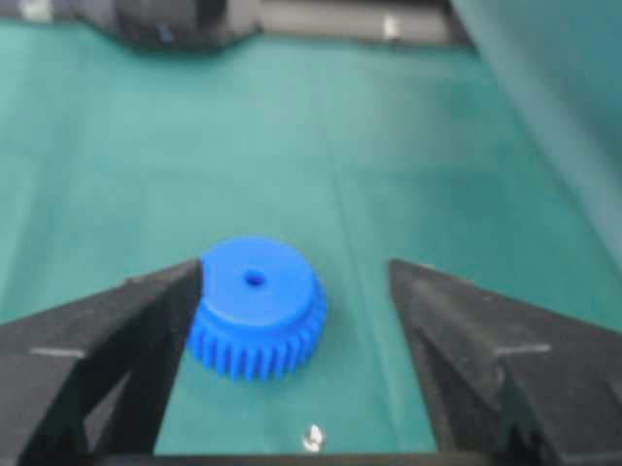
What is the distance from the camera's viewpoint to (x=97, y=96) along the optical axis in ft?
1.810

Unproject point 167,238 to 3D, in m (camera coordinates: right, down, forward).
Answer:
(-0.097, -0.003, 0.438)

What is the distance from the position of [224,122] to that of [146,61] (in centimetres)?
12.1

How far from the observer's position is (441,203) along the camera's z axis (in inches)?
19.31

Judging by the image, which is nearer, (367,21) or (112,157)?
(112,157)

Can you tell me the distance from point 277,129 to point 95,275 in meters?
0.210

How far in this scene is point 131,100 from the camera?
552 mm

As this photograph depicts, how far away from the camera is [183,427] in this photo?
338 mm

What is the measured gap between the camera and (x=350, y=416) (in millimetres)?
349

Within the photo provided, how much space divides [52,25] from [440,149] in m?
0.404

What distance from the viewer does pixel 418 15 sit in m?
0.716

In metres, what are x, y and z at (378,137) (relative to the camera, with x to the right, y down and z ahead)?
(0.062, -0.091, 0.545)

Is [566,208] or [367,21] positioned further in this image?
[367,21]

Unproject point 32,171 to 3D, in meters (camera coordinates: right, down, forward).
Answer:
(-0.207, -0.054, 0.476)

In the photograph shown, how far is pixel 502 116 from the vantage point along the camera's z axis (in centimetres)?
58.4

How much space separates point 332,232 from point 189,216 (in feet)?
0.342

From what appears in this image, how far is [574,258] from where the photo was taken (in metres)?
0.454

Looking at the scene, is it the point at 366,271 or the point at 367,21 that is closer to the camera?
the point at 366,271

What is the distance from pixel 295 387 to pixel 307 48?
40.2cm

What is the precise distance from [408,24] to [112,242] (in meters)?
0.431

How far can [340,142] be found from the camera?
53.5cm
